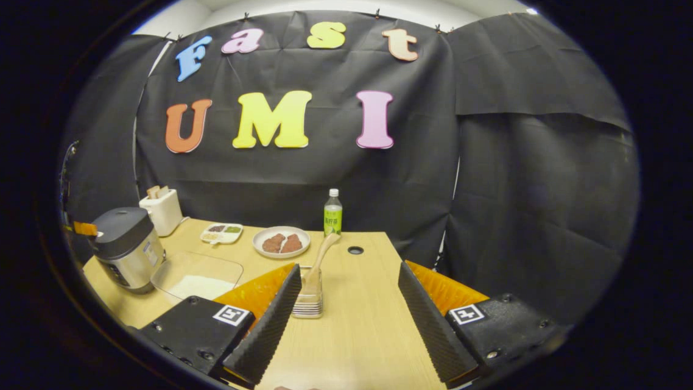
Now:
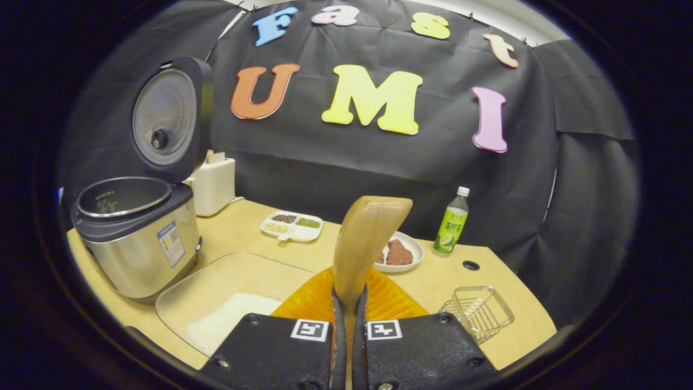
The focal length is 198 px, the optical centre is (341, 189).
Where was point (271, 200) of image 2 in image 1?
[209, 215]
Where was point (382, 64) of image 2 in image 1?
[278, 86]
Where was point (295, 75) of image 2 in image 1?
[209, 109]
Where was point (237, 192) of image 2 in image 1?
[184, 214]
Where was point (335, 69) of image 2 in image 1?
[239, 99]
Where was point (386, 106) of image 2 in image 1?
[281, 127]
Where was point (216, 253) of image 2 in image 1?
[175, 257]
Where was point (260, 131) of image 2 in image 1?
[191, 162]
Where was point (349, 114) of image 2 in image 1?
[253, 139]
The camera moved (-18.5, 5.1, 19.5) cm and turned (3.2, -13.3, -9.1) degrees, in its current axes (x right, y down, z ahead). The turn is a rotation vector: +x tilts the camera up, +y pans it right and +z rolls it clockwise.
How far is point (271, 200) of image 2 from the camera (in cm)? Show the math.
Same point in image 1: (209, 215)
Lens distortion: too large to triangulate
Depth by eye ~ 71.8 cm
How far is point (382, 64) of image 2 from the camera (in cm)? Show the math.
Same point in image 1: (278, 86)
Lens distortion: too large to triangulate
Depth by eye ~ 60.7 cm
